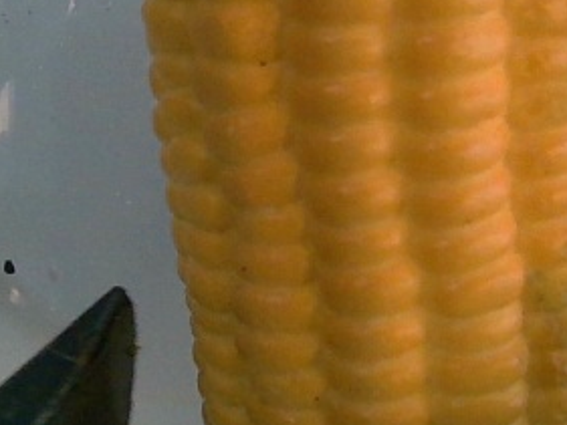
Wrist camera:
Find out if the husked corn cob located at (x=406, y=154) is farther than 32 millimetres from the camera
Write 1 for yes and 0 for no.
1
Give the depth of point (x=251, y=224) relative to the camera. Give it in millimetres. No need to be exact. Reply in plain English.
Roughly 72 millimetres from the viewpoint.
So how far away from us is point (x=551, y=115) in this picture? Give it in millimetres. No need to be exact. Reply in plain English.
Close to 65 millimetres.
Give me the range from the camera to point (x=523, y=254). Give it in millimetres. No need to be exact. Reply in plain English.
68 millimetres from the camera.
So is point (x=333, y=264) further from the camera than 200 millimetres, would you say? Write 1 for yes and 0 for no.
0
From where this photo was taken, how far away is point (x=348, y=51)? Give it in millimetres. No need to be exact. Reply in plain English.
About 63 millimetres.
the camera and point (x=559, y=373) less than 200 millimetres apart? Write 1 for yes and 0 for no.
1
